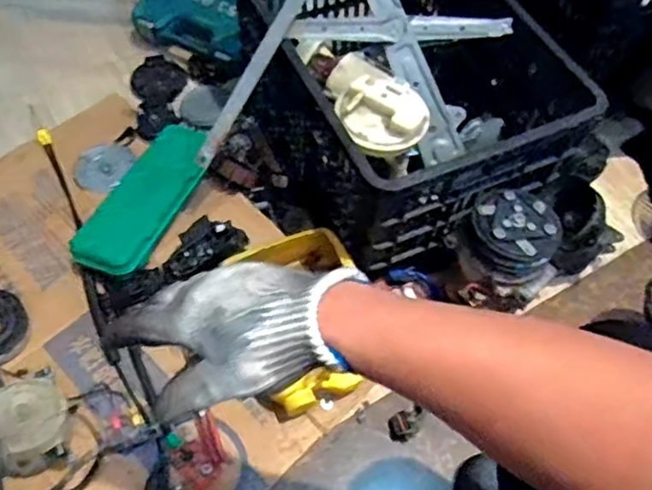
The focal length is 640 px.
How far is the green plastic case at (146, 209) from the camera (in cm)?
97.8
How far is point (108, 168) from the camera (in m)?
1.034
